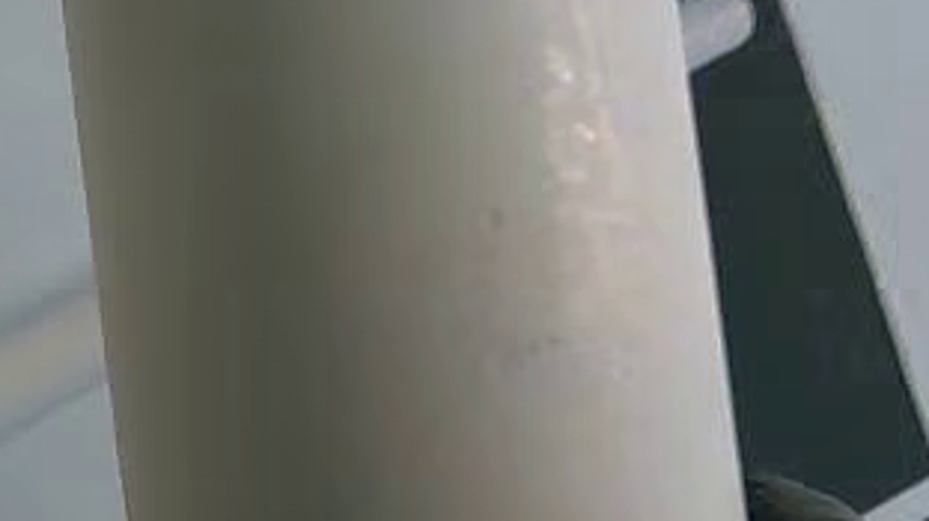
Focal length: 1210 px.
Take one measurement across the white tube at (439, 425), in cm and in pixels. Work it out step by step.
Physical span ≈ 3.4 cm
Edges: (124, 465), (724, 390)
Apparent span = √((724 - 124)² + (465 - 390)²) = 605 px
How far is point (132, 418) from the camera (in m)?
0.07
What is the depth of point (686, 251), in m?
0.07
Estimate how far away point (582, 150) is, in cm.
6.0
